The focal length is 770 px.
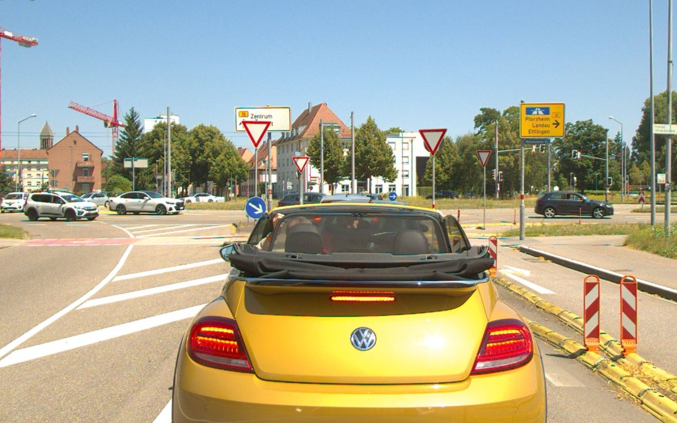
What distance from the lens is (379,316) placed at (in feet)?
11.2

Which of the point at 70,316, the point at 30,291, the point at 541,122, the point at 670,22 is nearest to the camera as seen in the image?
the point at 70,316

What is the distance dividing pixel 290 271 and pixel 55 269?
1461 cm

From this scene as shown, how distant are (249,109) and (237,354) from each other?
22362 millimetres

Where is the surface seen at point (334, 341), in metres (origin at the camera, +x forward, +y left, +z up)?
(3.33, 0.02, -0.53)

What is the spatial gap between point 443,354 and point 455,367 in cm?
8

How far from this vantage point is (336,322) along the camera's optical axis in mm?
3376

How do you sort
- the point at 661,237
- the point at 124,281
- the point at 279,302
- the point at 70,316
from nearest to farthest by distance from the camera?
the point at 279,302 → the point at 70,316 → the point at 124,281 → the point at 661,237

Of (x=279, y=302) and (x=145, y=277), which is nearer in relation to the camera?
(x=279, y=302)

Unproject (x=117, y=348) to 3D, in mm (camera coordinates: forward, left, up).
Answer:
(7793, 2199, -1300)

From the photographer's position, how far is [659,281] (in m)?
12.7

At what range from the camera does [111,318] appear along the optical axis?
9849mm

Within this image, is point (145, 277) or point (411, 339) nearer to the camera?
point (411, 339)

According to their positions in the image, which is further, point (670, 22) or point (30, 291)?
point (670, 22)

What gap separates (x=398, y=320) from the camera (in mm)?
3418

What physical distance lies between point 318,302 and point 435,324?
536 mm

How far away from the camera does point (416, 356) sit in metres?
3.28

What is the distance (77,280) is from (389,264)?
39.5ft

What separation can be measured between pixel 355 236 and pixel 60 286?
10311 millimetres

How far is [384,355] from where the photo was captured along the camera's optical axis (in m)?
3.24

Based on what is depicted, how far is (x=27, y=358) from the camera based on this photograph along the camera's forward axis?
7.47m

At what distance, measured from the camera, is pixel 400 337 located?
131 inches

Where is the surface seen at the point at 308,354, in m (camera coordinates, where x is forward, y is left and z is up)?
(3.26, 0.13, -0.57)
